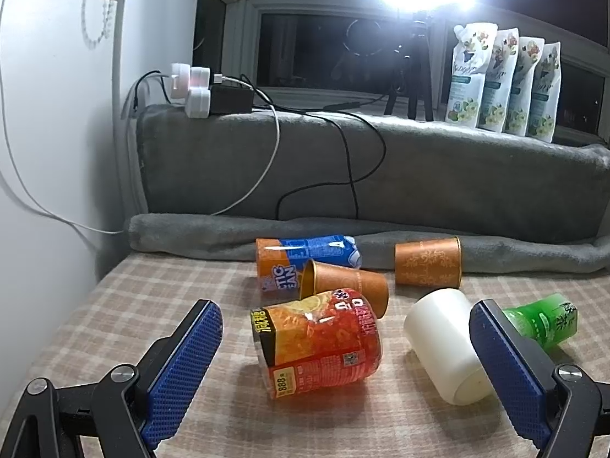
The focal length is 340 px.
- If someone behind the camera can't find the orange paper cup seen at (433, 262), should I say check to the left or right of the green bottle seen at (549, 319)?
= left
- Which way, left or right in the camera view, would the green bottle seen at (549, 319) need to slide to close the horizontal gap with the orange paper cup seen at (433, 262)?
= left
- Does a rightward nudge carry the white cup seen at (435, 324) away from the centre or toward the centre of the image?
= away from the centre
